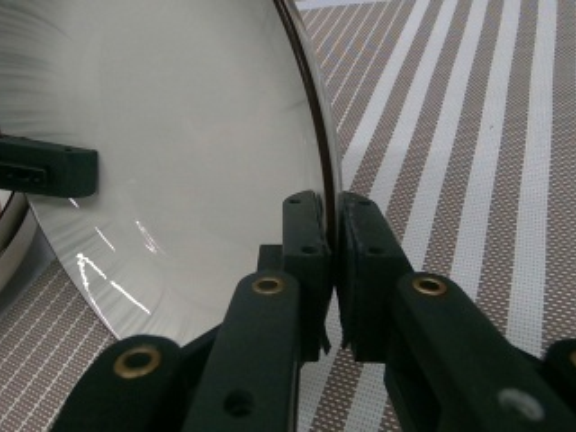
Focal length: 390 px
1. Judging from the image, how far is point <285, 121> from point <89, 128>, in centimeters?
About 11.0 cm
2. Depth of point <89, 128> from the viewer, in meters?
About 0.178 m
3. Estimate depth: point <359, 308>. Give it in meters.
About 0.078 m
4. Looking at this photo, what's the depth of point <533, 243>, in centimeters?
About 15.7 cm
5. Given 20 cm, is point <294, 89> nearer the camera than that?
Yes
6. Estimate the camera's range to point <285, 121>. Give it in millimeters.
About 116 mm
